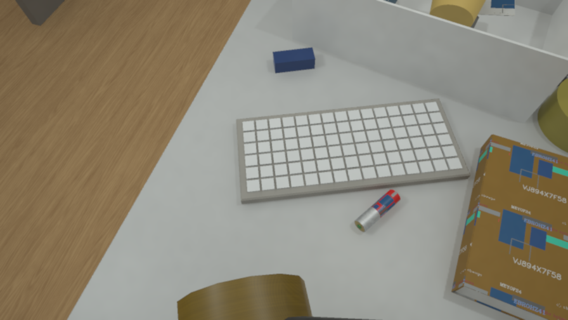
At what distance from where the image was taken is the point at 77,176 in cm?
149.0

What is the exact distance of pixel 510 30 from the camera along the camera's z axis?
2.112 ft

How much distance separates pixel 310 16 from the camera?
1.933 ft

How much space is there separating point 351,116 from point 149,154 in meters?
1.181

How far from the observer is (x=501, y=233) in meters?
0.433

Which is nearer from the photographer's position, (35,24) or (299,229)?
(299,229)

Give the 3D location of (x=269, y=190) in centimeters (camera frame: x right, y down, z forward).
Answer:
(-1.8, 3.9, 48.8)

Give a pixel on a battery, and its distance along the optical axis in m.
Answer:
(377, 210), 0.467 m

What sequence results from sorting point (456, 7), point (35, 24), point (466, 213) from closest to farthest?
point (466, 213) < point (456, 7) < point (35, 24)

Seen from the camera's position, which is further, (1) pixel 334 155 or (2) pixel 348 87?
(2) pixel 348 87

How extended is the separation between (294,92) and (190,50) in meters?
1.390

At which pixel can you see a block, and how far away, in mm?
(293, 60), 594 mm

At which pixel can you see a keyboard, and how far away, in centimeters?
(347,150), 51.3 centimeters

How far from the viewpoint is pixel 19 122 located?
5.349ft

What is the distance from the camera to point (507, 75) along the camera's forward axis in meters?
0.504

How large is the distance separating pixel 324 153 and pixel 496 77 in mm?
255

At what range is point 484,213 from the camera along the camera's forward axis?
1.462 feet

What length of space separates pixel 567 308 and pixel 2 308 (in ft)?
4.992

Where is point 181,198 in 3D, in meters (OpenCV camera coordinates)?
(-0.135, 0.051, 0.501)

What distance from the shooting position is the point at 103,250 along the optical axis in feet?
4.384
